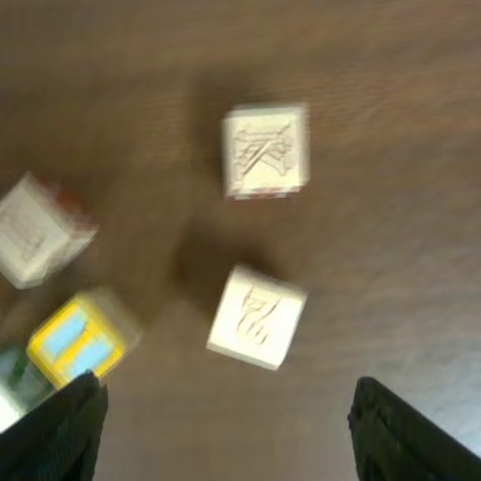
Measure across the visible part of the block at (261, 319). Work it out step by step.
Physical span ≈ 3.1 cm
Opposite edges: (219, 305), (295, 331)
Span in the image = sqrt((295 - 219)^2 + (331 - 305)^2) = 80 px
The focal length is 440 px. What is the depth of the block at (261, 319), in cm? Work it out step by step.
Distance = focal length * physical span / span in the image = 440 * 3.1 / 80 = 17.1 cm
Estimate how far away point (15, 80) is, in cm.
20.4
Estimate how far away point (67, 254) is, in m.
0.19
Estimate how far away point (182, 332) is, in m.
0.20
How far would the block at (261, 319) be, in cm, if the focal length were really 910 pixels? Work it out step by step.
Distance = focal length * physical span / span in the image = 910 * 3.1 / 80 = 35.3 cm
